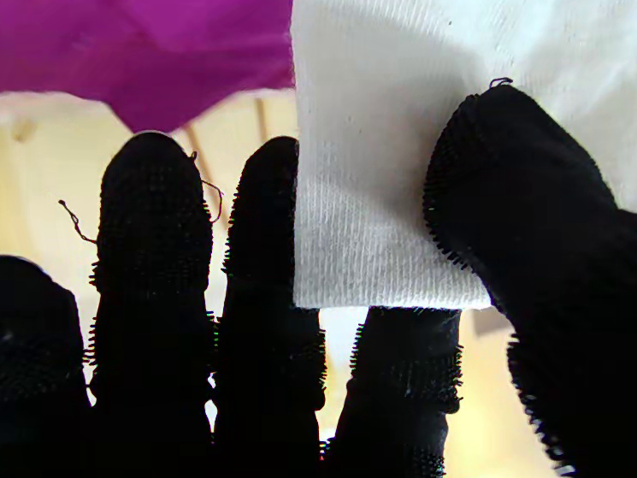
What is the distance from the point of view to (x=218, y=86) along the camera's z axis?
33.2cm

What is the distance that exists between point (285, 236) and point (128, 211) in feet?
0.102

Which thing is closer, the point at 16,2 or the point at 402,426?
the point at 402,426

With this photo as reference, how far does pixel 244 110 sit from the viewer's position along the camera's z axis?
22.38 inches

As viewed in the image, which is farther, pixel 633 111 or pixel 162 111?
pixel 162 111

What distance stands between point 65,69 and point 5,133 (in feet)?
0.690

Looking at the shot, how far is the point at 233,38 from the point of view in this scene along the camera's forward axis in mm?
273

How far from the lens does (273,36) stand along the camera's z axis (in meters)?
0.270

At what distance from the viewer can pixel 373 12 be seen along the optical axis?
0.087 m

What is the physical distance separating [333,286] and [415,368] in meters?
0.026

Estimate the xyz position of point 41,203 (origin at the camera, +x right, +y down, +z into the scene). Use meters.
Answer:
(-0.290, -0.038, 0.458)

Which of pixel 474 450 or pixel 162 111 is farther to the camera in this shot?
pixel 474 450

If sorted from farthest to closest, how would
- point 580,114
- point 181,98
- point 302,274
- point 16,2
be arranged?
point 181,98 > point 16,2 > point 580,114 > point 302,274

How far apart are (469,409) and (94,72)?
2.338 ft

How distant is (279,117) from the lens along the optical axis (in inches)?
23.29

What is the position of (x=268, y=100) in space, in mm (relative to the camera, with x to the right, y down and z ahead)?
(-64, -170, 583)

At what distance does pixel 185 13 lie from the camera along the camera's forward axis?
25.1 centimetres

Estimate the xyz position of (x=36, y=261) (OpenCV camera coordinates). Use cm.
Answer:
(-29.2, 2.2, 44.9)

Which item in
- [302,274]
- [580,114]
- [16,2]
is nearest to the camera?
[302,274]

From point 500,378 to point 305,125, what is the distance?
815mm

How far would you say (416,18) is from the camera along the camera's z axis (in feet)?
0.291

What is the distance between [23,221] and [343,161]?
475mm

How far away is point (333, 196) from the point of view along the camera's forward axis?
0.086m
